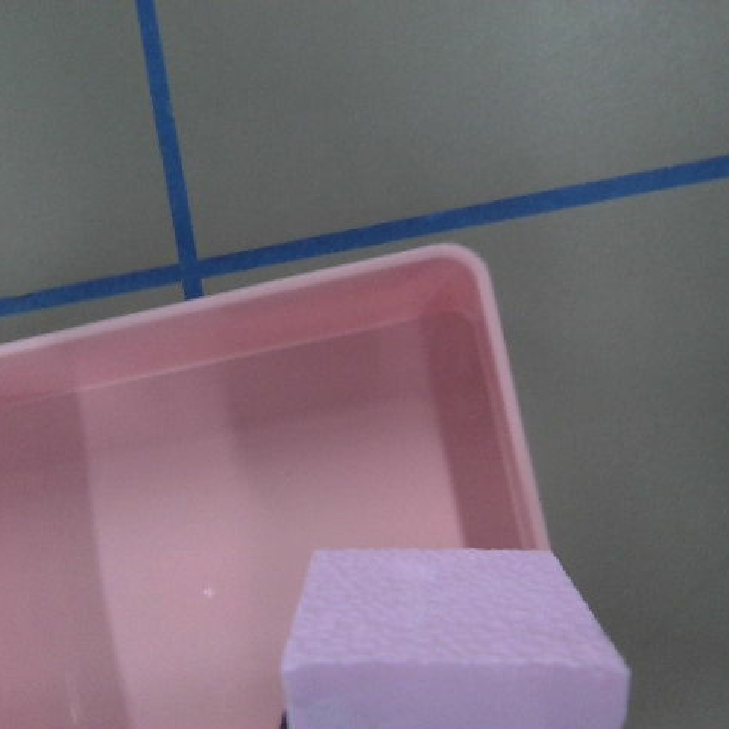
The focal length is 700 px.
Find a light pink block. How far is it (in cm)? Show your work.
Location: (413, 638)
Edge pixels: (290, 639), (606, 639)
Size in the image = 606 − 290 = 316 px
Actual size ≈ 4.7 cm
Distance from the camera = focal length × actual size ÷ size in the image = 700 × 4.7 ÷ 316 = 10.4 cm
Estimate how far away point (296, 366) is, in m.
0.34
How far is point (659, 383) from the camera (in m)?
0.32
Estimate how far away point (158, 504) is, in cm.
35.4
